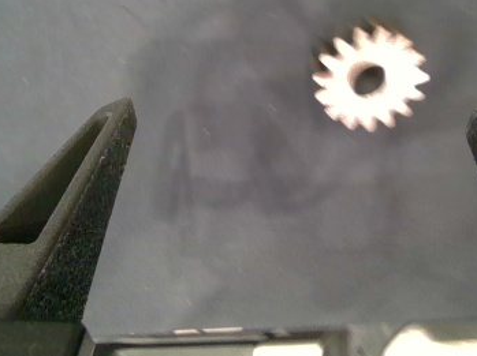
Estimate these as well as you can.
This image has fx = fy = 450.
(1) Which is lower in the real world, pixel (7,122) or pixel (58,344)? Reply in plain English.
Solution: The one that's lower is pixel (7,122).
